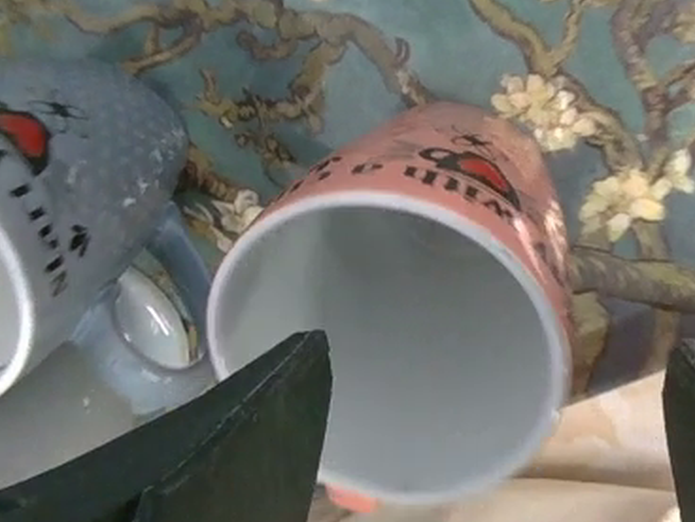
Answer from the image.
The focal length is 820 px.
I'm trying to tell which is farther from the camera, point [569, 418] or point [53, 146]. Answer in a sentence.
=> Point [569, 418] is more distant.
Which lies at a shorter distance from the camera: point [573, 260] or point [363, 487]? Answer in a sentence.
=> Point [363, 487] is nearer.
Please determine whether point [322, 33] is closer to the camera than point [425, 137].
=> no
